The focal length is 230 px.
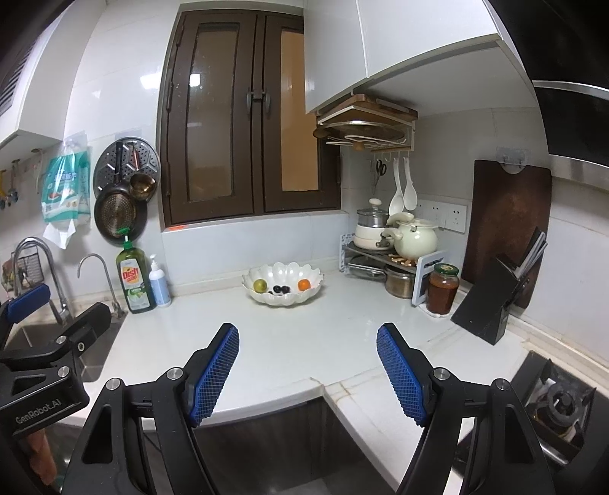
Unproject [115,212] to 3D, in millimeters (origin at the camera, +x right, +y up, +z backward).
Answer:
(-664, 168, -594)

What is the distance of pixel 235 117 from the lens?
0.766m

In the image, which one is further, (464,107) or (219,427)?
(464,107)

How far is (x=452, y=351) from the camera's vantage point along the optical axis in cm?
47.7

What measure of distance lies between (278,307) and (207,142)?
2.209ft

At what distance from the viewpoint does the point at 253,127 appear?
31.71 inches

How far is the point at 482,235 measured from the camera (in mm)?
567

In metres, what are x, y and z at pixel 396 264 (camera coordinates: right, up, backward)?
(0.288, -0.009, -0.731)

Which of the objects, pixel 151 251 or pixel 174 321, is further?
pixel 151 251

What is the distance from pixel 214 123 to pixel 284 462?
1.199 metres

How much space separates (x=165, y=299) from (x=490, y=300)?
3.308 feet

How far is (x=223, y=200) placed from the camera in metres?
0.855

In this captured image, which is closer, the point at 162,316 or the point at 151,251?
the point at 162,316

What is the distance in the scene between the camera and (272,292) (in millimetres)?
797

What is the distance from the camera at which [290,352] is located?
0.529 meters

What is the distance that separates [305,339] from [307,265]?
0.378 m

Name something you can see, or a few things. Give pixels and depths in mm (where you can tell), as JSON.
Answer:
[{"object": "pot rack", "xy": [388, 254], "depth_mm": 812}, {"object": "black knife block", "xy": [490, 304], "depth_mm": 472}, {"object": "stove", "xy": [556, 407]}, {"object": "green fruit", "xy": [259, 285], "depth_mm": 803}, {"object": "white scalloped bowl", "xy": [315, 276]}, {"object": "sauce jar", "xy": [441, 287], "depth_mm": 614}]

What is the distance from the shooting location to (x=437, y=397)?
0.202 feet
